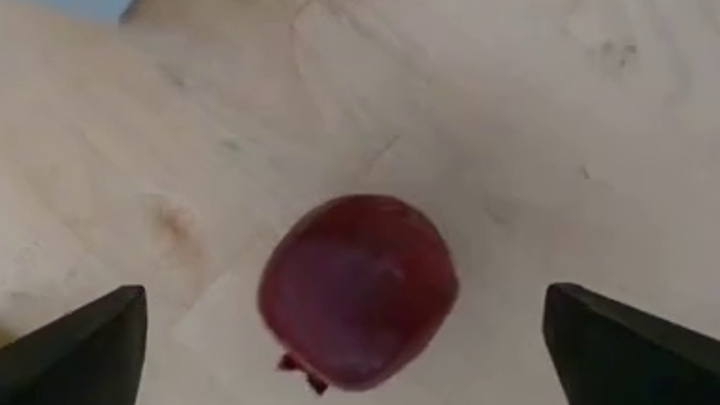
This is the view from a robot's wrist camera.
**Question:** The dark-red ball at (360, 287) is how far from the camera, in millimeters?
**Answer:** 136 millimeters

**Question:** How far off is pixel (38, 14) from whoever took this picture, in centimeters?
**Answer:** 18.2 centimeters

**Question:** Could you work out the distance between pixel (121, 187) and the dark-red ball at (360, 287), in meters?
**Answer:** 0.091 meters

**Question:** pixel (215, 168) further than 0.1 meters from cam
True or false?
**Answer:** true

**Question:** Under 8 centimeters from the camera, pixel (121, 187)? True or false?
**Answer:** false

